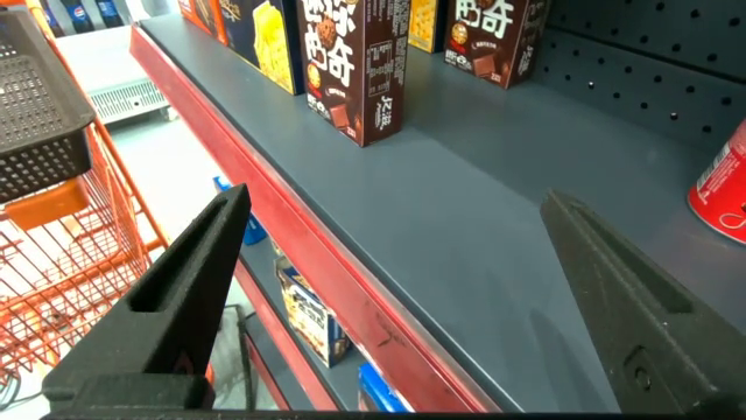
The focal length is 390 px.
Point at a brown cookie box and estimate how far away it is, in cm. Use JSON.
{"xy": [493, 27], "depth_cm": 40.8}
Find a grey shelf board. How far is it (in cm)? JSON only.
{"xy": [426, 198], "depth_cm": 29.5}
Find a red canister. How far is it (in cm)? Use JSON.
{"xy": [718, 191], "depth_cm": 26.5}
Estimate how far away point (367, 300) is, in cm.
24.9
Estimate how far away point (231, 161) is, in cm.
37.3
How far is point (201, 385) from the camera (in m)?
0.064
